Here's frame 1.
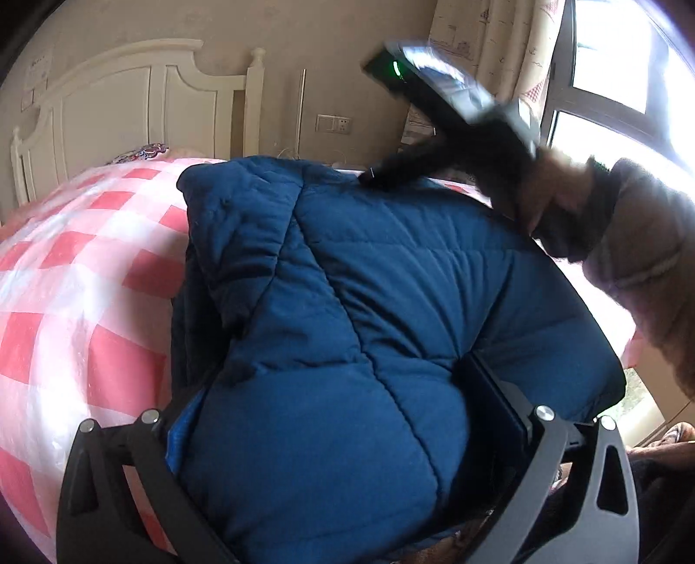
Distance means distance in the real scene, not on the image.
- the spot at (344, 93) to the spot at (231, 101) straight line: 50.7 centimeters.
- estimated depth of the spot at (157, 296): 18.1 centimeters.
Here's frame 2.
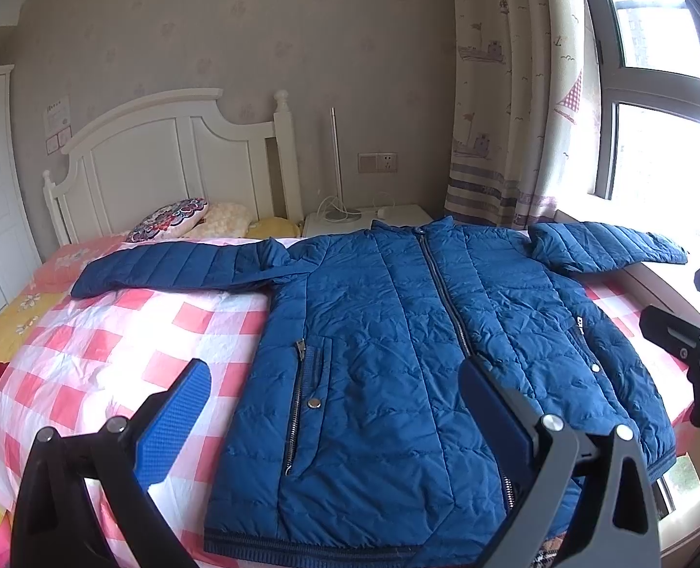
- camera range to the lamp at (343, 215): 122.5 centimeters.
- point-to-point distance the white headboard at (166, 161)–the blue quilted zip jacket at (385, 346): 127.7 centimeters.
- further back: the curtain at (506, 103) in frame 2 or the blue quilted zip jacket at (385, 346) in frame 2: The curtain.
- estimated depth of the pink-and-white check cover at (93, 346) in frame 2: 28.6 centimeters.
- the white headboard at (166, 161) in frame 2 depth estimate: 106.2 centimeters.
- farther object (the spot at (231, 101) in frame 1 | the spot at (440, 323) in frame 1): The spot at (231, 101) in frame 1.
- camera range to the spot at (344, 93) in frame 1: 99.9 centimeters.
